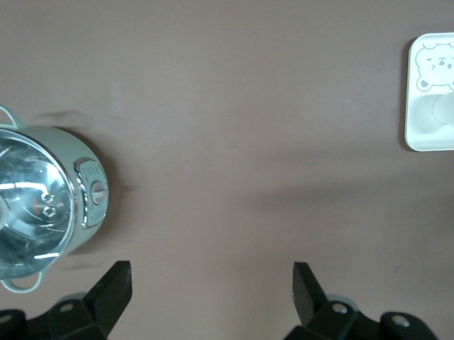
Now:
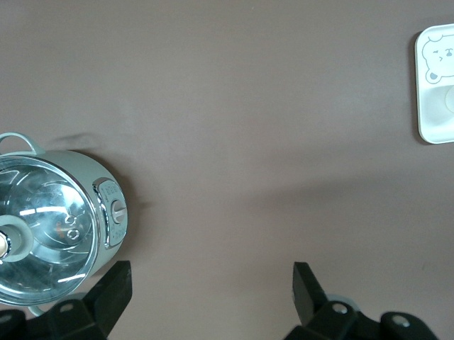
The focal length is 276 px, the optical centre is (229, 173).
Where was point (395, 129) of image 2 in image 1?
[382, 133]
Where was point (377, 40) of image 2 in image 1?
[372, 43]
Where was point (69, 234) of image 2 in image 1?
[45, 211]
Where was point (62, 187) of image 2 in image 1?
[42, 163]
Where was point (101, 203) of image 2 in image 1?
[81, 183]
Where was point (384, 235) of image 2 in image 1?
[361, 237]
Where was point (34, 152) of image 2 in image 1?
[15, 126]
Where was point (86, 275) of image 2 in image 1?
[60, 253]
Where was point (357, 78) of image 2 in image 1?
[349, 79]
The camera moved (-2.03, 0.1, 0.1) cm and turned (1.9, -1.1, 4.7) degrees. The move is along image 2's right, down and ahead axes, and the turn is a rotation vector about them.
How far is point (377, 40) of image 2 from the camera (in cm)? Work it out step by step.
In image 1: (372, 43)
Lens distortion: small
Corrected for the turn = (372, 43) rotated by (-1.9, 1.1, -4.7) degrees = (366, 41)
Parallax in x = 366 - 377 = -11 px
Pixels from centre = 366 - 229 = 137 px
Depth = (focal length × move right - pixels from centre × move ahead) / parallax = (276 × (-2.03) - 137 × 0.1) / (-11) = (-560.28 - 13.7) / (-11) = -573.98 / (-11) = 52.2 cm
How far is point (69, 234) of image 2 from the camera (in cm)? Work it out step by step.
In image 1: (45, 211)
Lens distortion: small
Corrected for the turn = (45, 211) rotated by (-1.9, 1.1, -4.7) degrees = (56, 235)
Parallax in x = 56 - 69 = -13 px
Pixels from centre = 56 - 229 = -173 px
Depth = (focal length × move right - pixels from centre × move ahead) / parallax = (276 × (-2.03) - (-173) × 0.1) / (-13) = (-560.28 - (-17.3)) / (-13) = -542.98 / (-13) = 41.8 cm
